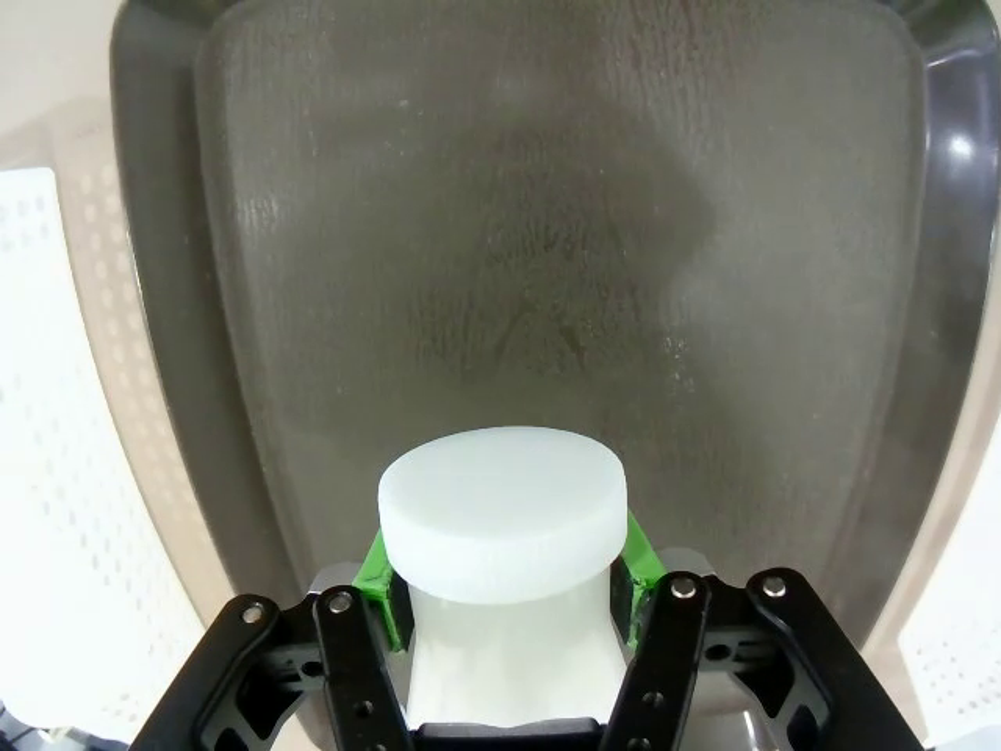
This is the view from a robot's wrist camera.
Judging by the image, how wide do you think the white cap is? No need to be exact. about 5 cm
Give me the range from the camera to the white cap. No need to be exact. about 12 cm
